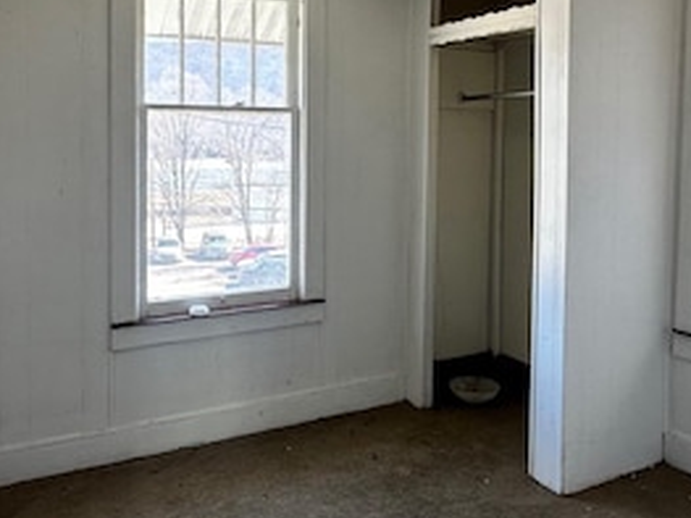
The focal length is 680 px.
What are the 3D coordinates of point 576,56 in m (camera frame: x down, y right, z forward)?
(-0.82, 0.92, 2.64)

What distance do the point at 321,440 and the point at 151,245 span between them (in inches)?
48.1

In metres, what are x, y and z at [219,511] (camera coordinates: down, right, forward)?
(0.93, -0.49, 2.77)

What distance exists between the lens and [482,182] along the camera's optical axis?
4.15m

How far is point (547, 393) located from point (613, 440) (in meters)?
0.39

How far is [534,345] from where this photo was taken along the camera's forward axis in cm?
302

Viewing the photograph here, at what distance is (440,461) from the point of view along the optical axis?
3.20 metres

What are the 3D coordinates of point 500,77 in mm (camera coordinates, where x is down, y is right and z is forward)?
(-1140, 952, 4099)

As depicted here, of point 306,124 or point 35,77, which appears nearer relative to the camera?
point 35,77

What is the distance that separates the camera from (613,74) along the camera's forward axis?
9.02ft

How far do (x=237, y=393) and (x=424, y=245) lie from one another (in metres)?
1.18

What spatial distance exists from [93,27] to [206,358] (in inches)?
61.6

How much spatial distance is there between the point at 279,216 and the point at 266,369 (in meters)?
0.74

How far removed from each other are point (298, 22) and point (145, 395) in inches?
73.8

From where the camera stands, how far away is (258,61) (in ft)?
10.4

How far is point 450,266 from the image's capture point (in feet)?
13.6

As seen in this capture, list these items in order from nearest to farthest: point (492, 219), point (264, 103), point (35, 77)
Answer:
point (35, 77) → point (264, 103) → point (492, 219)

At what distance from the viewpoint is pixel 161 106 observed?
2961mm

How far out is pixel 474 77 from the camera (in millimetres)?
4006

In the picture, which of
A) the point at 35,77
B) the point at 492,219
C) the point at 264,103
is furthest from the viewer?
the point at 492,219

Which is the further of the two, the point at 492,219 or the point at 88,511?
the point at 492,219

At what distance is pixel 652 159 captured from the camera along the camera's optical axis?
2.93 meters

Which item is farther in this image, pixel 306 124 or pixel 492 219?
pixel 492 219
